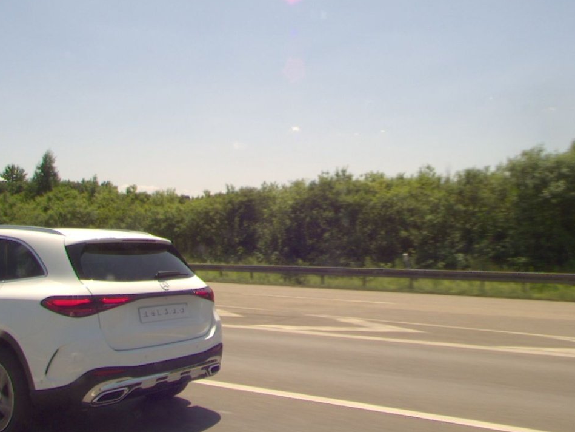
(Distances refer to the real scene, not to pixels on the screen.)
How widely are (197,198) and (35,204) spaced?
67.3 feet

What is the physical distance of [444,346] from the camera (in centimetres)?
908

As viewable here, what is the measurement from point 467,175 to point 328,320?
14.7 meters

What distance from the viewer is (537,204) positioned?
861 inches

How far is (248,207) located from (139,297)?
101ft

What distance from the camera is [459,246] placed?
2470 cm

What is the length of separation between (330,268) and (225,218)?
26.5 ft

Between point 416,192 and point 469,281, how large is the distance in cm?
563

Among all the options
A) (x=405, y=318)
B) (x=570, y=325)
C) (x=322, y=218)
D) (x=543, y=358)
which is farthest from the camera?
(x=322, y=218)

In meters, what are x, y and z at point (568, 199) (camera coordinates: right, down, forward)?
(9.90, -0.53, 20.91)

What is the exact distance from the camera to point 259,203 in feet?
110

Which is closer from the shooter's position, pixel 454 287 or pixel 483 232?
pixel 454 287

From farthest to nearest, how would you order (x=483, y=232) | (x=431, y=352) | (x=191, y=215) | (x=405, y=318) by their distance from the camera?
(x=191, y=215), (x=483, y=232), (x=405, y=318), (x=431, y=352)

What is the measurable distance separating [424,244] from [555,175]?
6268 mm

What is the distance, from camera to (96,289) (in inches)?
162

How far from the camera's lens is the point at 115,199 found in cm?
5137

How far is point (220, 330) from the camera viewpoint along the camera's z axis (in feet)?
12.6

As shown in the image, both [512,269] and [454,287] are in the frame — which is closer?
[454,287]

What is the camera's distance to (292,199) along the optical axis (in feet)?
100

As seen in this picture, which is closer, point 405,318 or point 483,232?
point 405,318

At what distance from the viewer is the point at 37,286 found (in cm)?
463

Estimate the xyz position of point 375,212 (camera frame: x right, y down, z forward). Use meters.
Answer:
(3.96, -0.16, 26.83)

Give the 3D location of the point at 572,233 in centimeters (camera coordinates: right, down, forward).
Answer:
(1070, 66, 2224)
